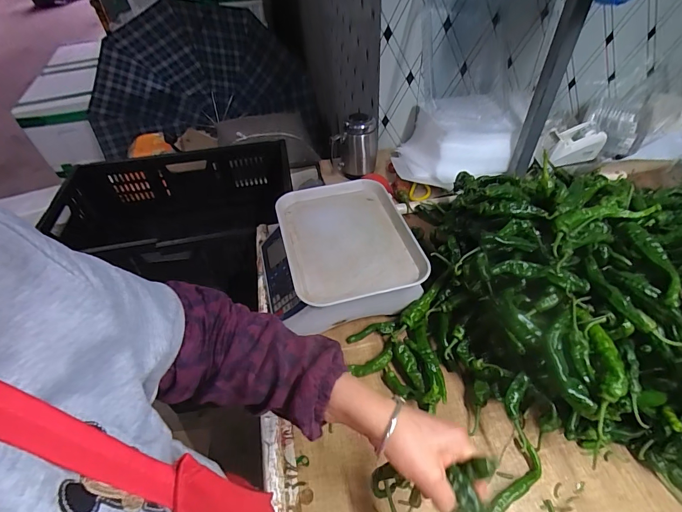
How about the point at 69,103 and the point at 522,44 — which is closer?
the point at 522,44

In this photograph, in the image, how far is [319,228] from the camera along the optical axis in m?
0.68

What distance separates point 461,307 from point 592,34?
0.81m

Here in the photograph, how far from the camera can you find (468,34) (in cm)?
84.6

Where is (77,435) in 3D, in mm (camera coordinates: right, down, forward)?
(-131, 89, 184)

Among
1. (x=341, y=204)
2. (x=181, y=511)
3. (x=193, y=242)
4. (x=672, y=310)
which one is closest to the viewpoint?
(x=181, y=511)

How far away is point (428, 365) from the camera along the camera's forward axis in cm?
54.9

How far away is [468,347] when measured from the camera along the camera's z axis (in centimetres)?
56.8

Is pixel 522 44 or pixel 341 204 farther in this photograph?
pixel 522 44

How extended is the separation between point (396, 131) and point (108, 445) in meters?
0.94

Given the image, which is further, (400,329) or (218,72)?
(218,72)

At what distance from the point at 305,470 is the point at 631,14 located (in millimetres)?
1217

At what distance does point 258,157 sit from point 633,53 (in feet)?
3.53

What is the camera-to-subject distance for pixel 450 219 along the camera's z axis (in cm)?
65.4

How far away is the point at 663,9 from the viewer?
917 millimetres

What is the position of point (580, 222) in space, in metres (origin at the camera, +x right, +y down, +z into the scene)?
(0.340, -0.047, 0.528)

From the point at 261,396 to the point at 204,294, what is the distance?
12.0 cm

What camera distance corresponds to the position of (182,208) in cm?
123.7

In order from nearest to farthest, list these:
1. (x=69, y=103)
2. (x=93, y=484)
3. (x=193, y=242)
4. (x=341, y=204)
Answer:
(x=93, y=484) → (x=341, y=204) → (x=193, y=242) → (x=69, y=103)

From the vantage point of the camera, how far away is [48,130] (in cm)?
193.0

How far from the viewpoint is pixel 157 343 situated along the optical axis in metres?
0.28

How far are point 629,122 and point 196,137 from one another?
1.38 meters

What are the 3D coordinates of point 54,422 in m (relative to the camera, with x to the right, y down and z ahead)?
(-0.138, 0.080, 0.179)
